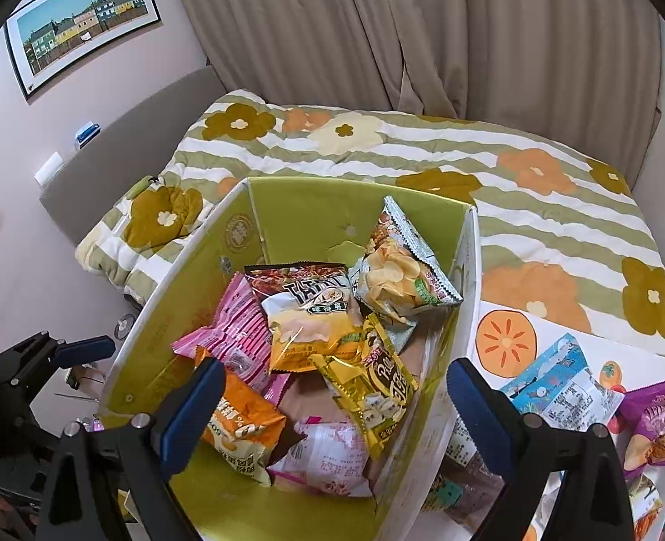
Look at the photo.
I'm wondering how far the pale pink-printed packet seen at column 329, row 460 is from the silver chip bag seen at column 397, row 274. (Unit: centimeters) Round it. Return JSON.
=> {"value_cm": 16}
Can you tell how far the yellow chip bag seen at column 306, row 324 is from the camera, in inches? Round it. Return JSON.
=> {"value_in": 9}
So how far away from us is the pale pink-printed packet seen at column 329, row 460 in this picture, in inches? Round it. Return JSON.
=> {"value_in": 7}
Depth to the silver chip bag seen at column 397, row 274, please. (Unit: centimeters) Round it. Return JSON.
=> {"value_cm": 24}
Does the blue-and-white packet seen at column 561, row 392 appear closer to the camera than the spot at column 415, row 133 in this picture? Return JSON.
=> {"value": true}
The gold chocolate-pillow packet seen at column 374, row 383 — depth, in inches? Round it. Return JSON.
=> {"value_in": 7}
